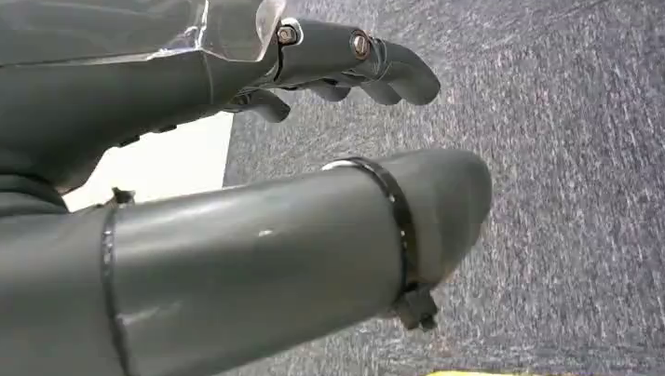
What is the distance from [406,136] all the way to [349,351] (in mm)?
398

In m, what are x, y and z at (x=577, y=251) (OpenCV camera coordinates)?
(0.314, 0.082, 0.499)

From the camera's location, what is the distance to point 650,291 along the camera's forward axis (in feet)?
1.438

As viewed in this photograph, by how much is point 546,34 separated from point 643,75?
0.506 feet

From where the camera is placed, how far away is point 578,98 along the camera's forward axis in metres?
0.549

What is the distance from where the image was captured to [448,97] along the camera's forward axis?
27.31 inches

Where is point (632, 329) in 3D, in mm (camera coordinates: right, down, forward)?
(342, 162, 439)

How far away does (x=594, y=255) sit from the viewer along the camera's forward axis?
48.5cm

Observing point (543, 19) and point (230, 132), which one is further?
point (230, 132)

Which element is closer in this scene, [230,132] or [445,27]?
[445,27]

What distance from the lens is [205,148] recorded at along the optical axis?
3.595 ft

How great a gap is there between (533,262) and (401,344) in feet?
0.789

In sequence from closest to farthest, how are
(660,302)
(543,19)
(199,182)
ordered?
(660,302)
(543,19)
(199,182)

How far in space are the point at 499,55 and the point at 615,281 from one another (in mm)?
383

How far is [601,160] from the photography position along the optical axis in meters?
0.509

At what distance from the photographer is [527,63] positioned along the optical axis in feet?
2.006

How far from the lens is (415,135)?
0.720 metres

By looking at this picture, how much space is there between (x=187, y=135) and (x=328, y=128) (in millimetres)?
417

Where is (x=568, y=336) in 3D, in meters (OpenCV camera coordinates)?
(0.292, 0.184, 0.480)

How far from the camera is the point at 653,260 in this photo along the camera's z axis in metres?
0.445

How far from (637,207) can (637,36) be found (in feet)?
0.763

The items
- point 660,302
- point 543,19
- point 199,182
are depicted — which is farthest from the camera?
point 199,182

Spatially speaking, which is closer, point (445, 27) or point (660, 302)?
point (660, 302)
